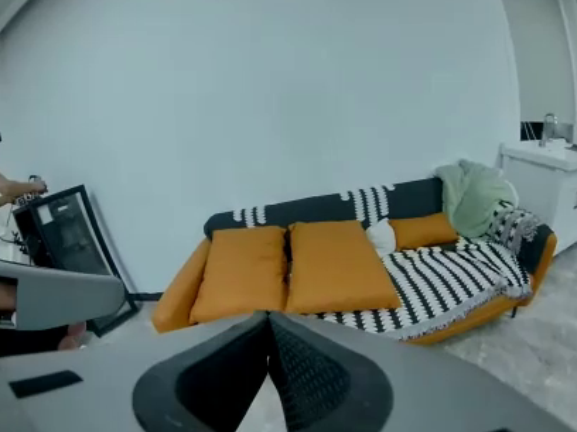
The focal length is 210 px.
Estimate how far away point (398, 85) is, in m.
0.95
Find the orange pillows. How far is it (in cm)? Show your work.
Position in the image: (335, 264)
Opposite edges: (289, 269), (383, 264)
Span in pixels = sqrt((383 - 289)^2 + (269 - 264)^2) = 94 px
Real span ≈ 37.2 cm
Distance = focal length * real span / span in pixels = 210 * 37.2 / 94 = 83.1 cm
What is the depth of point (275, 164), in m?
1.14
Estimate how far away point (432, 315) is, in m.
0.61
